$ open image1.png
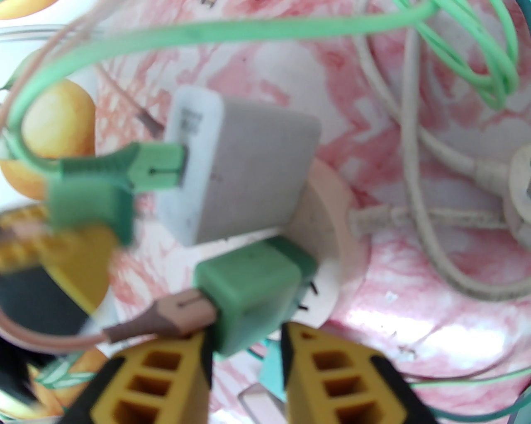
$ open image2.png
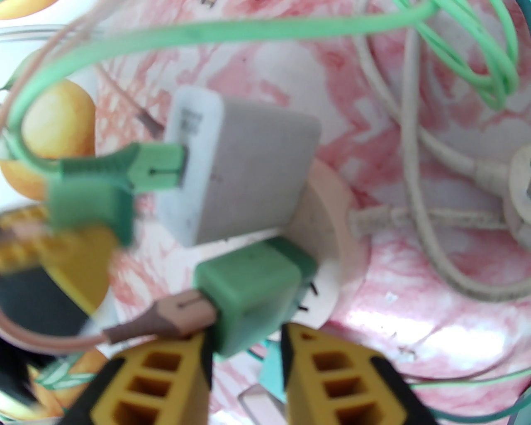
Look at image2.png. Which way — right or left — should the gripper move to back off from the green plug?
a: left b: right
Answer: b: right
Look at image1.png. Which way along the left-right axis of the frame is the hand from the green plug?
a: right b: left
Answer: a: right
